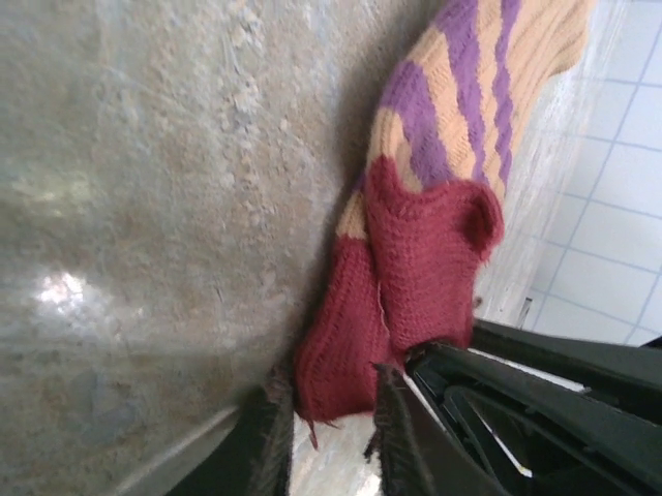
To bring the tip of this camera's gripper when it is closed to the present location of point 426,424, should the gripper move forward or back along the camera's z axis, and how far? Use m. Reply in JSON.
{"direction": "back", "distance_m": 0.029}

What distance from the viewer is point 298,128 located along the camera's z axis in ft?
0.233

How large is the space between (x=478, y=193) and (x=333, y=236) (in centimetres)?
3.5

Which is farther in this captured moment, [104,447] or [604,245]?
[604,245]

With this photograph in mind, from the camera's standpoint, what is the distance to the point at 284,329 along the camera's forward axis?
3.52 inches

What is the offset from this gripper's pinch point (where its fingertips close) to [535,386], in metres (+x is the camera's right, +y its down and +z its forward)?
(0.053, 0.003, 0.011)

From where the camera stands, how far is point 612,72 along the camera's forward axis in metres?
0.442

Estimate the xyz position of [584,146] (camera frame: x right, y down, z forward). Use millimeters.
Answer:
(300, -122, 472)

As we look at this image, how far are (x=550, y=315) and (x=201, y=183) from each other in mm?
592

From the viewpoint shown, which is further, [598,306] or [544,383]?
[598,306]

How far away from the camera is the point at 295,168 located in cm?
7.4

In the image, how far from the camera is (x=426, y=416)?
0.069 meters

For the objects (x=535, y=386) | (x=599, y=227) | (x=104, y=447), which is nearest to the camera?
(x=104, y=447)

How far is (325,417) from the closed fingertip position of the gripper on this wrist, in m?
0.010

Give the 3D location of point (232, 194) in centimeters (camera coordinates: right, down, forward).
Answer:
(-1.5, -0.9, 6.4)

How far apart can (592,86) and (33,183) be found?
403 mm

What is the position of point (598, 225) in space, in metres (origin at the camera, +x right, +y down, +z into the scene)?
(0.325, -0.029, 0.485)

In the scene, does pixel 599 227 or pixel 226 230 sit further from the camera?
pixel 599 227

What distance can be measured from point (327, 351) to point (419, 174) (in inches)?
1.86

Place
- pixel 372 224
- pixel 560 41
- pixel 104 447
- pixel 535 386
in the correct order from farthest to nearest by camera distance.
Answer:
pixel 560 41 > pixel 535 386 > pixel 372 224 > pixel 104 447

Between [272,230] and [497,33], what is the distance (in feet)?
0.242

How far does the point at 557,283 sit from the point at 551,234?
6.8 centimetres

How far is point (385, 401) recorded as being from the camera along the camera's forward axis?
3.23 inches

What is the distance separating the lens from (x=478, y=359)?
112 mm

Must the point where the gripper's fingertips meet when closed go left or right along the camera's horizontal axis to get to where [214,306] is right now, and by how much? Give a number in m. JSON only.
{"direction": "left", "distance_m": 0.021}

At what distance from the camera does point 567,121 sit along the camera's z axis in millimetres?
295

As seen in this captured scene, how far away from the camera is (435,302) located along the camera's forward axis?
0.350 ft
